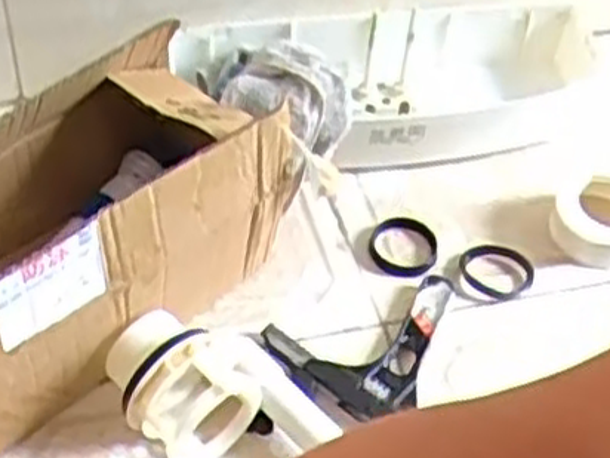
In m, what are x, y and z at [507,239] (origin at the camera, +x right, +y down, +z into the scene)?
(0.176, 0.009, 0.909)

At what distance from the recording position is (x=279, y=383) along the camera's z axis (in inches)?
27.83

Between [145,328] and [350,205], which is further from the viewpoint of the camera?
[350,205]

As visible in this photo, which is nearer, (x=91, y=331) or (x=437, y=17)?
(x=91, y=331)

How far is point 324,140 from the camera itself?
0.802 meters

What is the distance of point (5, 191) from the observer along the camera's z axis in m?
0.749

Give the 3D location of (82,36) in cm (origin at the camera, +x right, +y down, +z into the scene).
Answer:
(-18.9, -16.3, 85.9)

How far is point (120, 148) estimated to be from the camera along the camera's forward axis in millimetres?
788

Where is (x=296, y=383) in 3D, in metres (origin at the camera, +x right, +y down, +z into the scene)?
(-0.006, 0.108, 0.715)

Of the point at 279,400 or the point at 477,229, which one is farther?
the point at 477,229

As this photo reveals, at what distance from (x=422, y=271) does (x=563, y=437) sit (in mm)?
582

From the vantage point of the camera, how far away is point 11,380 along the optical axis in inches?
24.63

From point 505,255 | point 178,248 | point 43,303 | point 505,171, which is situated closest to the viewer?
point 43,303

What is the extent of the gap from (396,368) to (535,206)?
207mm

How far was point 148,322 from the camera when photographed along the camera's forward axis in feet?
2.270

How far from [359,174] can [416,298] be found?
0.139 m

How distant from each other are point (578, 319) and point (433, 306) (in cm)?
13.6

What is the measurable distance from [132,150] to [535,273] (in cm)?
33.2

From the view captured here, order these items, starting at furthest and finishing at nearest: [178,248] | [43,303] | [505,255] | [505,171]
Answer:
[505,171] → [505,255] → [178,248] → [43,303]

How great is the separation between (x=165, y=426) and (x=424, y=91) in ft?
1.669

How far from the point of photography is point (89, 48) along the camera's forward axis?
869mm

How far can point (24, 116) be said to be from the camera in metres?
0.671

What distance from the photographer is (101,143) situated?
0.781 m
